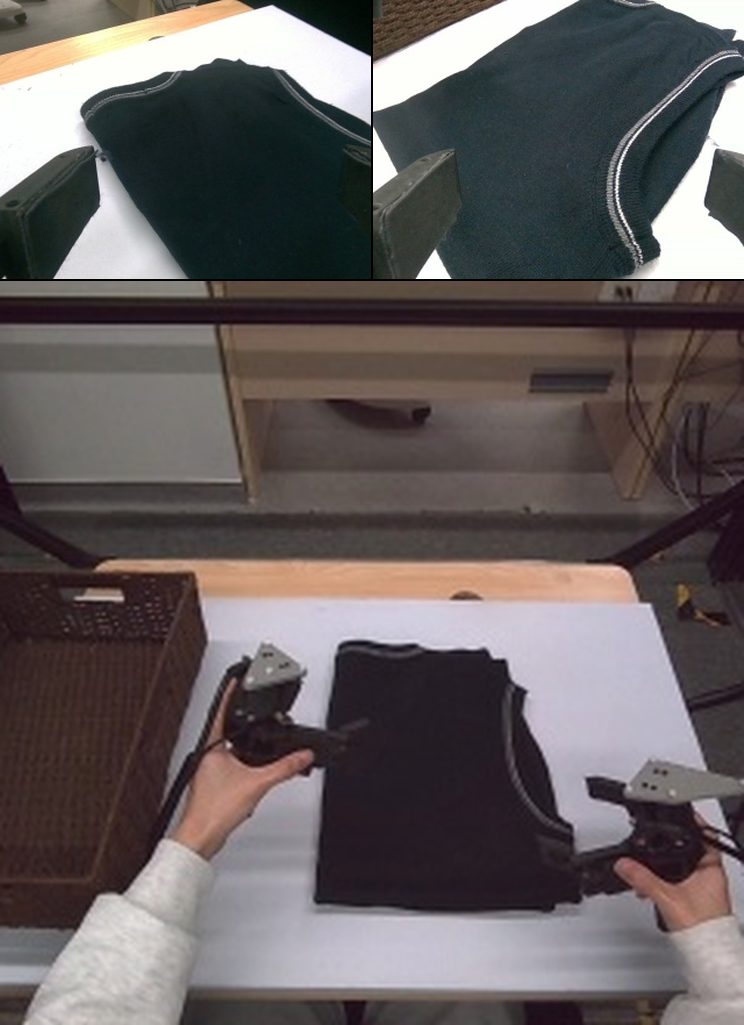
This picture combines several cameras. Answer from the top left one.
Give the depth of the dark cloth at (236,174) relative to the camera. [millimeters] approx. 209 millimeters
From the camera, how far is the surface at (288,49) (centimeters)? approx. 38.0 centimeters
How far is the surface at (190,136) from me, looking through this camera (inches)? approx. 8.9 inches
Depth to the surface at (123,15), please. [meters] approx. 1.692 meters
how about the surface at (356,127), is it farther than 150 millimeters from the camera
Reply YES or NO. YES
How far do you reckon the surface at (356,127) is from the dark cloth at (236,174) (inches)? approx. 6.0 inches
